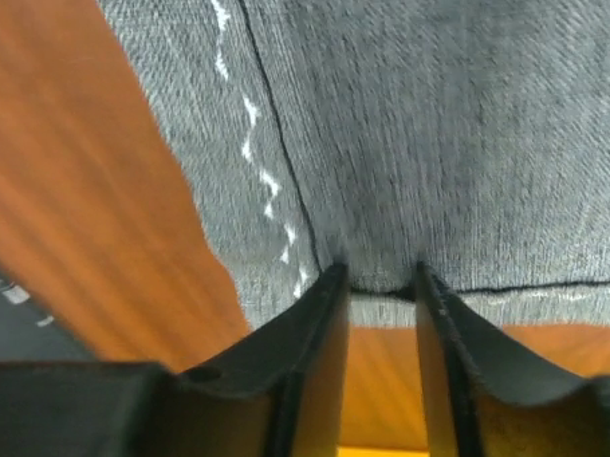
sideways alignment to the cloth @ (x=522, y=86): 2.9 cm to the right.
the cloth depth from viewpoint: 10.5 cm.
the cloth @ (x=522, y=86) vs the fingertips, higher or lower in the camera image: Higher.
